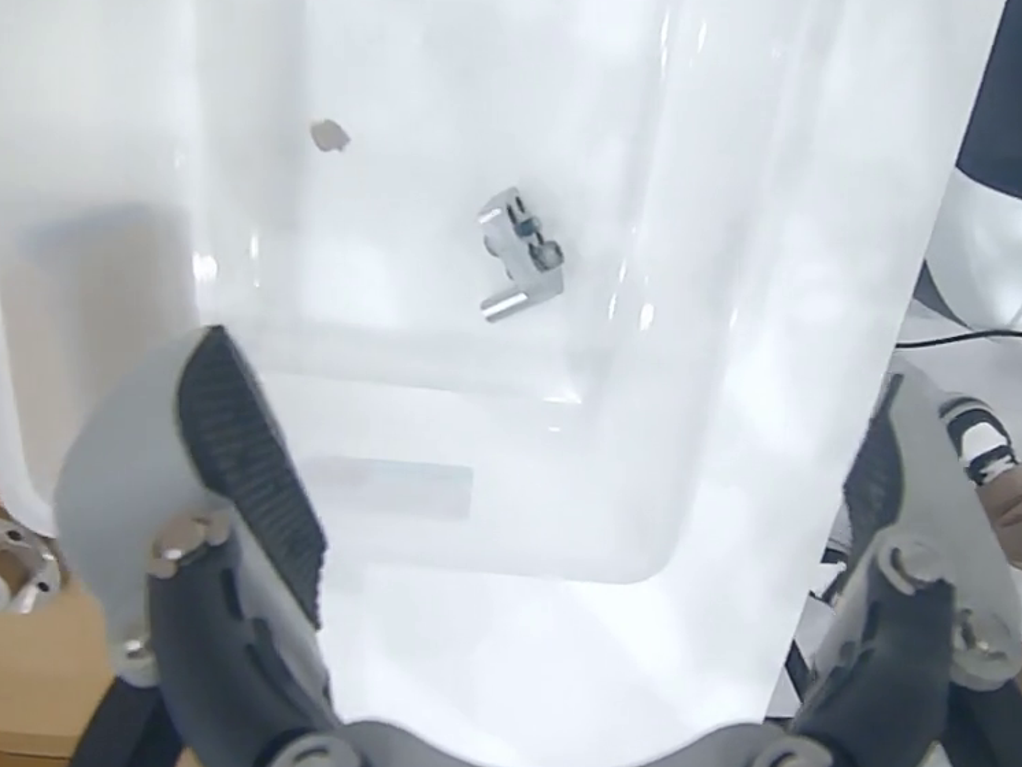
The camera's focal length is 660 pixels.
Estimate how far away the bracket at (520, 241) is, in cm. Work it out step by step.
True size ≈ 4.4 cm
Opposite edges: (520, 196), (522, 310)
Apparent size = √((522 − 520)² + (310 − 196)²) = 114 px
Depth = focal length × true size ÷ apparent size = 660 × 4.4 ÷ 114 = 25.5 cm
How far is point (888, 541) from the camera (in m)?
0.085
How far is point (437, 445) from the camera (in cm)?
28.4
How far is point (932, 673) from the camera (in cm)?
7.2
